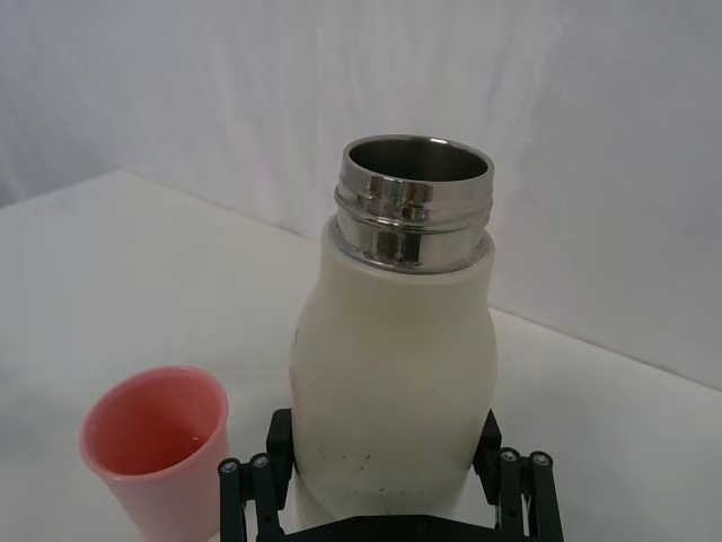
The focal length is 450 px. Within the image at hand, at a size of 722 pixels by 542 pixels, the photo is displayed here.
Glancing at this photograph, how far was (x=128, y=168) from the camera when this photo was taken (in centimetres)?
66.5

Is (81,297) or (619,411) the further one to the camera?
(81,297)

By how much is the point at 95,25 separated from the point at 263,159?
275 millimetres

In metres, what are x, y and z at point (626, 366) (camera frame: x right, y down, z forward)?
(0.228, 0.077, 0.383)

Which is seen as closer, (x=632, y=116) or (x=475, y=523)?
(x=475, y=523)

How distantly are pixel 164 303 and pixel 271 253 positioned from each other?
0.429 feet

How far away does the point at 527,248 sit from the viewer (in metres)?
0.390

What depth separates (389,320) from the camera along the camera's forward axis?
0.373 ft

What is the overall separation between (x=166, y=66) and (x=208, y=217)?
7.13 inches

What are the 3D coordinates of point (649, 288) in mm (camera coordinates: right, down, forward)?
(227, 8, 351)

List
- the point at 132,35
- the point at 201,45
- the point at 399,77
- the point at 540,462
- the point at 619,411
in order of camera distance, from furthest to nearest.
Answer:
the point at 132,35 → the point at 201,45 → the point at 399,77 → the point at 619,411 → the point at 540,462

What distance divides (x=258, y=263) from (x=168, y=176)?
24.1 centimetres

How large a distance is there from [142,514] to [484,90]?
1.160ft

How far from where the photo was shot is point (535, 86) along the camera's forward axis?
1.057 feet

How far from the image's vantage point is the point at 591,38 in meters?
0.290

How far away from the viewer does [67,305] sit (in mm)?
419

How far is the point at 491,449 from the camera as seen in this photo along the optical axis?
15.3 centimetres

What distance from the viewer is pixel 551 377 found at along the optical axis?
36.8 cm

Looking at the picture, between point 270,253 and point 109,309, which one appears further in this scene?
point 270,253

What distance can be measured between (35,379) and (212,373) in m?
0.134

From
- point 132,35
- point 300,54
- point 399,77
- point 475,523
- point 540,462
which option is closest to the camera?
point 540,462

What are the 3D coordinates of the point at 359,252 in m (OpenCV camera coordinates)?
(-0.001, -0.006, 0.112)

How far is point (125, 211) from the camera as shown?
57.9 cm
